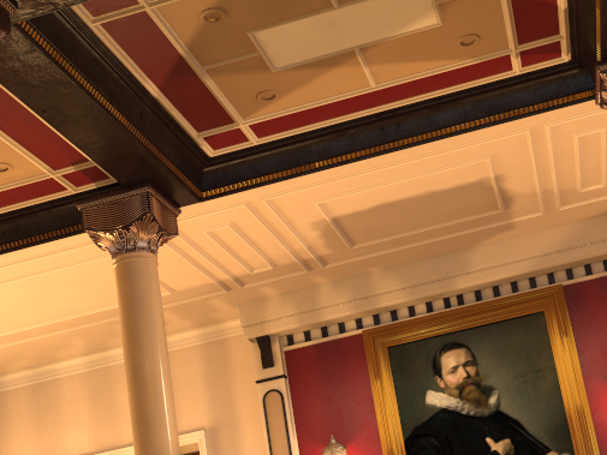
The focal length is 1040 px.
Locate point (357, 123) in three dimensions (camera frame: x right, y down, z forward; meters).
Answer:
(0.45, -0.86, 8.88)

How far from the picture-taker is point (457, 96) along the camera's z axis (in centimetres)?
870

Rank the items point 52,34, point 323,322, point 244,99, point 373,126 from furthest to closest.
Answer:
point 323,322 > point 373,126 > point 244,99 > point 52,34

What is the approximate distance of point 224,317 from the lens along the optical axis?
44.9 ft

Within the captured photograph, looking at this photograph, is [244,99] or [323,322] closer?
[244,99]

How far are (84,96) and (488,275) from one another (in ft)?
21.3

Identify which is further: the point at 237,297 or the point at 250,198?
the point at 237,297

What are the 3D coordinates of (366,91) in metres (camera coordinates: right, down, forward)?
(0.49, -1.06, 8.45)

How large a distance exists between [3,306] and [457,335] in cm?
533

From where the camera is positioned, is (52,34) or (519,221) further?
(519,221)

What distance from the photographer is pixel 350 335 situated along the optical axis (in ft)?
43.1

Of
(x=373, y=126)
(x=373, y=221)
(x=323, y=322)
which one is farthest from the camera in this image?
(x=323, y=322)

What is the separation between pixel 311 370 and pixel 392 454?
1.53 metres

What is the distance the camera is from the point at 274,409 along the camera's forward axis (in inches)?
511

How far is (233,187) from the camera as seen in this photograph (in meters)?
9.16

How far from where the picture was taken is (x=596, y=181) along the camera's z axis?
1131 cm

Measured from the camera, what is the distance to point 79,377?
14.3 meters

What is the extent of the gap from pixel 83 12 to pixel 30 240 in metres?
3.12

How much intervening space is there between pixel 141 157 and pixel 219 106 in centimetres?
72

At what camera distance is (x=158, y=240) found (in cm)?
890

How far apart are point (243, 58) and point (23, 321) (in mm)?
6075

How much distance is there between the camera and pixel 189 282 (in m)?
12.3

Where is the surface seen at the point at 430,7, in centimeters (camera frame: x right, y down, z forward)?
(89, -153, 753)
